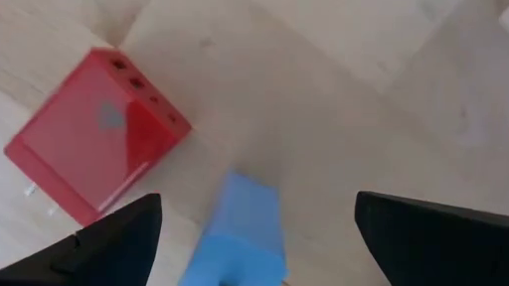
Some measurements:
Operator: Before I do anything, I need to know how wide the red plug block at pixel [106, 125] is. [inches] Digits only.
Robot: 2.3
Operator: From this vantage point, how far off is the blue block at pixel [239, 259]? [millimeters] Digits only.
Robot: 96
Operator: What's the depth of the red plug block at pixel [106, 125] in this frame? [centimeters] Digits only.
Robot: 11.6
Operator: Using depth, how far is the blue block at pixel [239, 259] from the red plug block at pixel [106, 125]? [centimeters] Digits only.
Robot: 6.6
